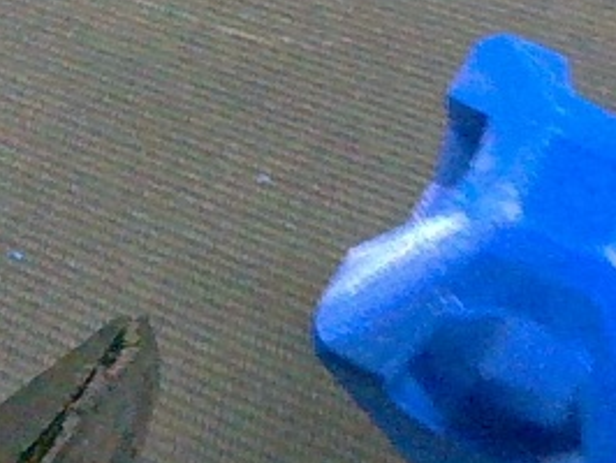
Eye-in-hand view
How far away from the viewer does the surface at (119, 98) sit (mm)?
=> 222 millimeters
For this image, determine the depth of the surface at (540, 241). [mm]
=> 92 millimeters
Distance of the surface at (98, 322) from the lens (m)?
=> 0.200 meters
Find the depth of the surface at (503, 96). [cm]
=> 10.0 centimeters
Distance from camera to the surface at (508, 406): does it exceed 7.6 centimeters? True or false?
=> true
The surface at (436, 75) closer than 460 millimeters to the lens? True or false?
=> true
